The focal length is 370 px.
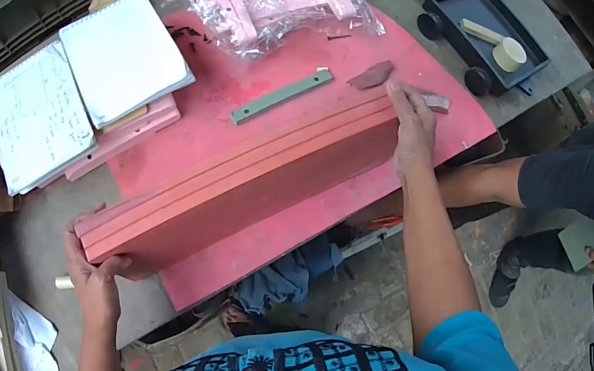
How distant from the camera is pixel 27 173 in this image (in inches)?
16.08

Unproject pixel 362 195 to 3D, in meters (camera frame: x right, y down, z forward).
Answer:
(0.099, 0.014, 0.554)

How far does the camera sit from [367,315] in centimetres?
120.2

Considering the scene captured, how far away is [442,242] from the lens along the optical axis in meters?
0.370

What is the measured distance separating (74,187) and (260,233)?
1.004 ft

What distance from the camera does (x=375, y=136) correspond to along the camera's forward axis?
20.02 inches

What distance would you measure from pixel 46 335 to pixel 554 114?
80.44 inches

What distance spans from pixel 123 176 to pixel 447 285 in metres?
0.461

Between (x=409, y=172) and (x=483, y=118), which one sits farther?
(x=483, y=118)

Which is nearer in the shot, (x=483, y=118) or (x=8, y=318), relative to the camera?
(x=8, y=318)

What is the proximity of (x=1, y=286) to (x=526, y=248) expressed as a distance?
61.03 inches

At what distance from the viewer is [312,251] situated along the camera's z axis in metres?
0.758

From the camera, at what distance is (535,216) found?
1.384 metres

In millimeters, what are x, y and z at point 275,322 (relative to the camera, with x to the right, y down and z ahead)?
(-66, 441, 1136)

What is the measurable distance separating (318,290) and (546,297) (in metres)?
1.085

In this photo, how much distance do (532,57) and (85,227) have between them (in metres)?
0.839

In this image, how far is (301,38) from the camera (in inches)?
24.06

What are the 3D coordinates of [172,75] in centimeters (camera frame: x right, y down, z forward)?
(-16.0, -15.2, 45.8)

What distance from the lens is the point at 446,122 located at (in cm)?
60.3

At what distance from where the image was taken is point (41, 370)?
0.419 meters
